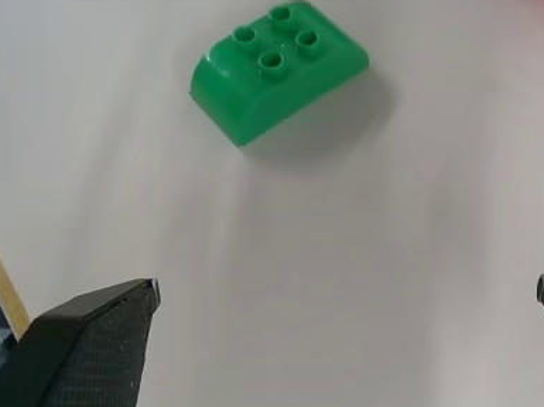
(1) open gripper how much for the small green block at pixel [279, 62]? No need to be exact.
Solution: ~3 centimeters
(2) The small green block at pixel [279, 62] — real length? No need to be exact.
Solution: ~6 centimeters
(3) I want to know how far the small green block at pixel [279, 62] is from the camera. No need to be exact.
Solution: ~20 centimeters
